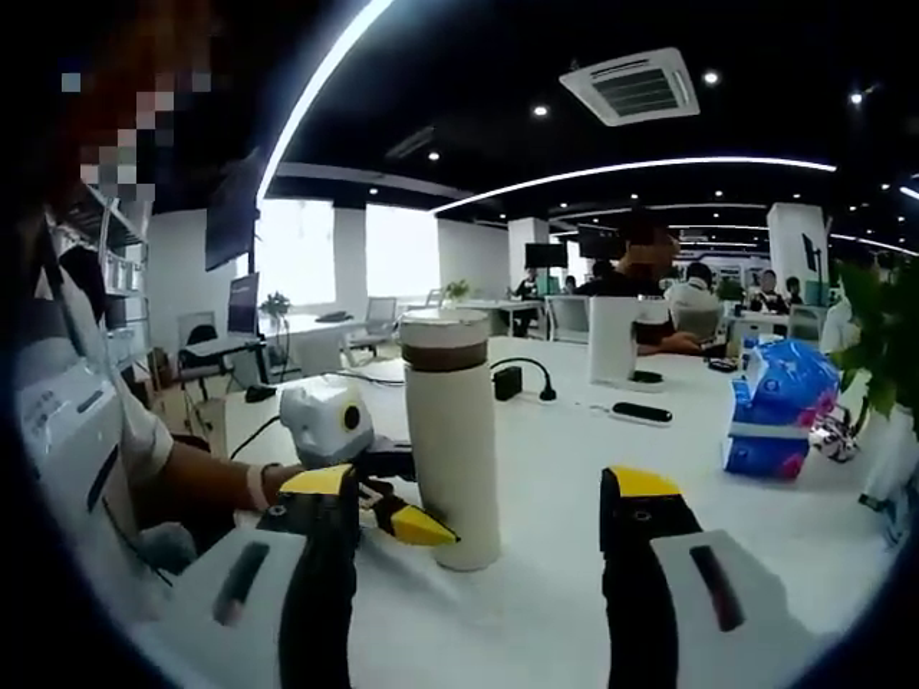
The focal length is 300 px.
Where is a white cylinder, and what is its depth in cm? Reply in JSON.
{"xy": [445, 343], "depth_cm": 17.6}
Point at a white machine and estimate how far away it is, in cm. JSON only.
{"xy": [613, 315], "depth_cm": 67.0}
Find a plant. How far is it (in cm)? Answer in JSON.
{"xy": [454, 290], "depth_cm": 465.9}
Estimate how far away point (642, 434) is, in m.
0.43
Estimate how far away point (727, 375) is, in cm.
63.3
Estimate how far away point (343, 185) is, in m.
4.58
